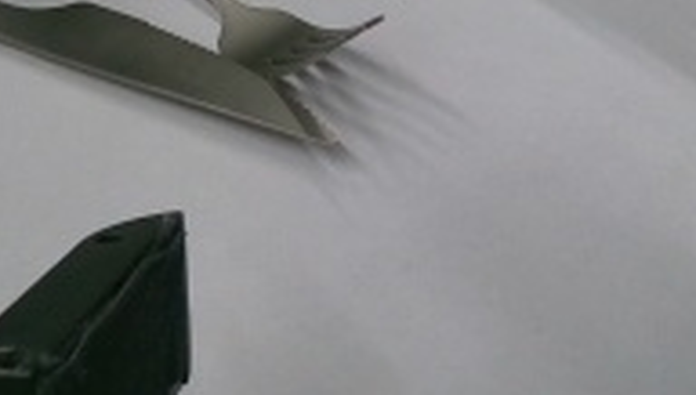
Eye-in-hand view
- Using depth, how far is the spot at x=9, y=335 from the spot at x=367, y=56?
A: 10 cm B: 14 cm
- B
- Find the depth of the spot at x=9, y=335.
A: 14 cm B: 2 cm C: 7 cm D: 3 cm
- C
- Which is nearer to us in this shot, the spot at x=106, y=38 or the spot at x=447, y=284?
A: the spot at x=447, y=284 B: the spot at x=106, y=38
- A
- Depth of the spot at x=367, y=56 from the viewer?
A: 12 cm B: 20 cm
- B
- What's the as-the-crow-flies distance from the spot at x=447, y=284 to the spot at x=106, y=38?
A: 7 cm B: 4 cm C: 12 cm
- C
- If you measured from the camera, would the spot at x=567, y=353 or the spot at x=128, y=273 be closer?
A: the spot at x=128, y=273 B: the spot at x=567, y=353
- A
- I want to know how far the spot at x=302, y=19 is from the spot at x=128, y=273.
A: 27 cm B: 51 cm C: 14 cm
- C
